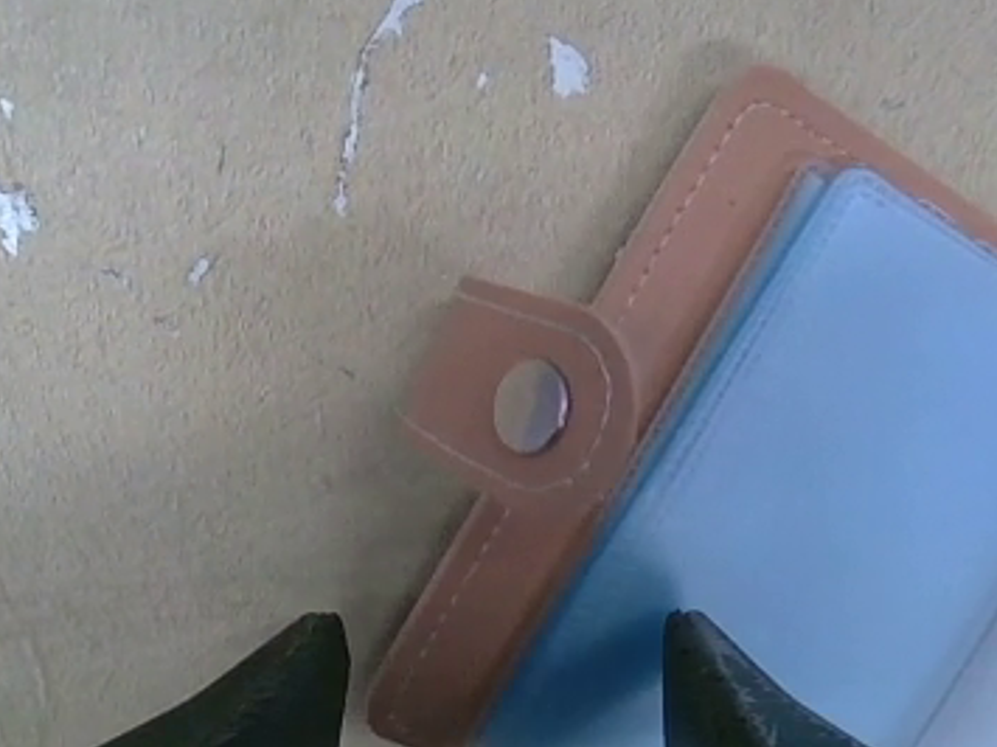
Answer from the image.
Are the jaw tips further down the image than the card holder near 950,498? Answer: yes
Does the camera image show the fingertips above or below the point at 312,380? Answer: below
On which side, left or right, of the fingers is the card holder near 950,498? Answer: right
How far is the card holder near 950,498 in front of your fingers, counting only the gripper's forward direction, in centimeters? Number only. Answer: 1.7
